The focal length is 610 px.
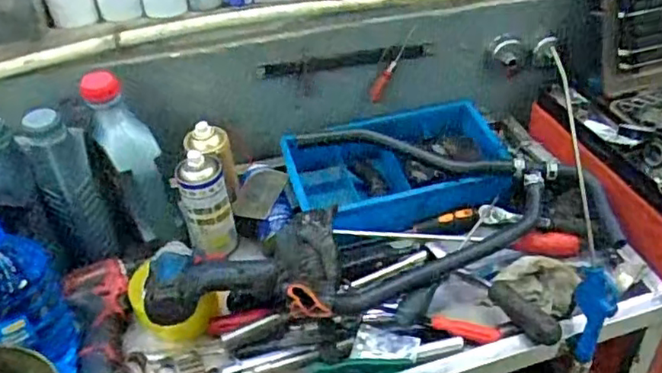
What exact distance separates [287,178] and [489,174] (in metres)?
0.33

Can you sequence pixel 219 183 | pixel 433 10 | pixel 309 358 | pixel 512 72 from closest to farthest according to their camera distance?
pixel 309 358, pixel 219 183, pixel 433 10, pixel 512 72

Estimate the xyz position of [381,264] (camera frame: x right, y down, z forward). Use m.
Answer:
(0.076, 0.115, 0.902)

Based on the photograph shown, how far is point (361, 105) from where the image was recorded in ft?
3.64

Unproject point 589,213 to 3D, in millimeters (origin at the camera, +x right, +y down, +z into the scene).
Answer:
(395, 43, 894)

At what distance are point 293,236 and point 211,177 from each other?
153 millimetres

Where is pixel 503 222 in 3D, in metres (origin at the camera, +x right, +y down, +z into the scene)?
(0.280, 0.058, 0.964)

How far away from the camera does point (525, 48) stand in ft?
3.61

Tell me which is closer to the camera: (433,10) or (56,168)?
(56,168)

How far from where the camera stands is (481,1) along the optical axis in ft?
3.40

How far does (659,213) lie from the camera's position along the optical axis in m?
0.86

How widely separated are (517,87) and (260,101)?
20.10 inches

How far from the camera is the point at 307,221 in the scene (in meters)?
0.84

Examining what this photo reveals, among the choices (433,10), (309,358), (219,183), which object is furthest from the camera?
(433,10)

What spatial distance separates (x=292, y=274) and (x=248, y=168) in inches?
12.34

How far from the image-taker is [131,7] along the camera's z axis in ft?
2.94

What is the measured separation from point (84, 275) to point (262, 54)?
406 mm

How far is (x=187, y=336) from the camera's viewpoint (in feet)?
2.82

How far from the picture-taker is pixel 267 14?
3.036 ft

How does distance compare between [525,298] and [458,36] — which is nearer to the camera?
[525,298]

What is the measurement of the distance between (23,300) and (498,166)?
0.68 metres

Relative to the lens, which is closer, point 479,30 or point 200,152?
point 200,152

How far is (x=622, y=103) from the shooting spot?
3.459ft
